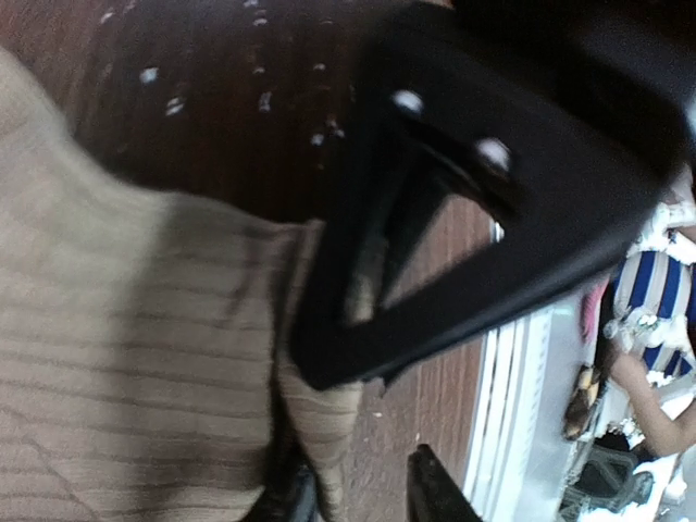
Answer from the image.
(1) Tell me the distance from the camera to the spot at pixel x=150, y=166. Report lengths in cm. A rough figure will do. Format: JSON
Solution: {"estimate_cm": 6}
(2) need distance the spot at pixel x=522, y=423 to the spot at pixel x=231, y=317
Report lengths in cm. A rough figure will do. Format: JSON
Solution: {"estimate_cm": 25}
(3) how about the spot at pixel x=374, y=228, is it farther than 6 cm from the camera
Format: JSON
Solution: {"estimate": true}
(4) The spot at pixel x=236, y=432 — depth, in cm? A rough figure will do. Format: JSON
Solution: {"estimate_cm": 8}
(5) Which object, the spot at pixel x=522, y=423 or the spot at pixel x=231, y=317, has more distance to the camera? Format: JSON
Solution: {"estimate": "spot at pixel x=522, y=423"}
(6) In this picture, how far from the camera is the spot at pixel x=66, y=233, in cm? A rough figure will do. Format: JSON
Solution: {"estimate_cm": 5}
